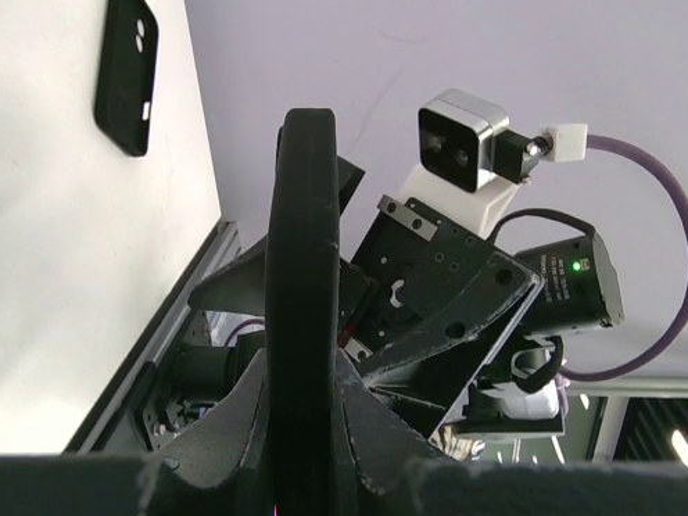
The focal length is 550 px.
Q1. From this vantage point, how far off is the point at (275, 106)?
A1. 75.1 cm

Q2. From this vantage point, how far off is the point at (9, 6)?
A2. 34.5 cm

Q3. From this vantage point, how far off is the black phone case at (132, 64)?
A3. 50.8 cm

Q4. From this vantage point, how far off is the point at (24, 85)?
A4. 35.7 cm

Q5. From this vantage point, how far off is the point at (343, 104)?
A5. 74.9 cm

